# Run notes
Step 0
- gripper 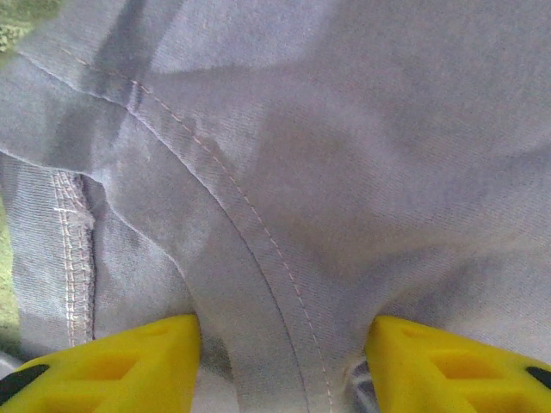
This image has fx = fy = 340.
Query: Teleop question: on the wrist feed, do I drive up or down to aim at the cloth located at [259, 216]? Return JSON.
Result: {"result": "up"}
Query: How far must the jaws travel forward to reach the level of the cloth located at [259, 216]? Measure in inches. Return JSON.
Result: {"result_in": 0.2}
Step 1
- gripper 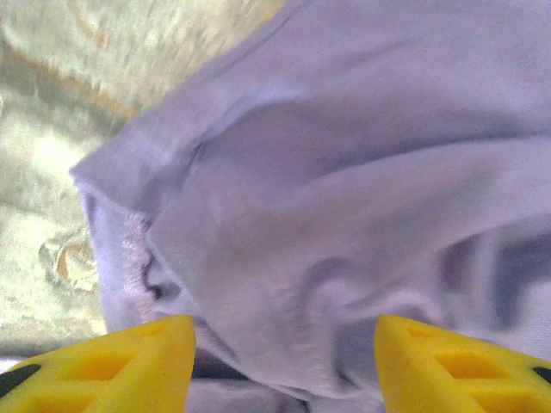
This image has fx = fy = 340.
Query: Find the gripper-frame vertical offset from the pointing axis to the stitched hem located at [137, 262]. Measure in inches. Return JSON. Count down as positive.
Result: {"down_in": -0.4}
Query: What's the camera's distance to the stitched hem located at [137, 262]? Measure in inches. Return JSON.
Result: {"result_in": 4.2}
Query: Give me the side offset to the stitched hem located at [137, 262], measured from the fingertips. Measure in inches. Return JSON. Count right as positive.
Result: {"right_in": -1.8}
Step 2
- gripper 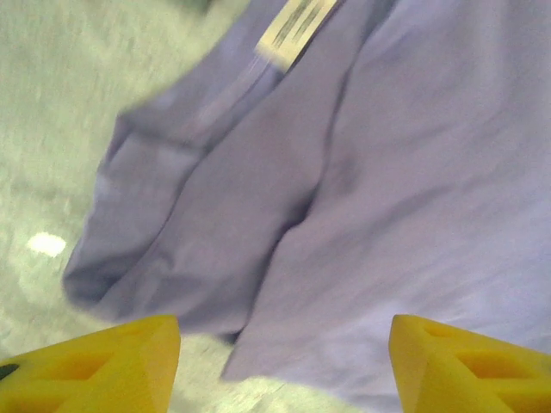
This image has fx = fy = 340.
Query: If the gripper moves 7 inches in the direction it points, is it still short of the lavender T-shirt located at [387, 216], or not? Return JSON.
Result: {"result": false}
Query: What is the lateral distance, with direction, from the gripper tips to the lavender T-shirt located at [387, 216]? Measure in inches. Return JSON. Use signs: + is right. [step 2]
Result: {"right_in": 2.2}
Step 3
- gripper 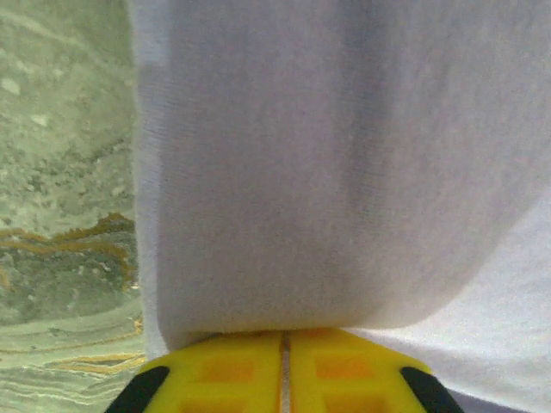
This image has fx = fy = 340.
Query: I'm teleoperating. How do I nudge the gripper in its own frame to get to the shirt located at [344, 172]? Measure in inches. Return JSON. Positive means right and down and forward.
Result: {"right_in": 0.6, "down_in": -1.7, "forward_in": 0.4}
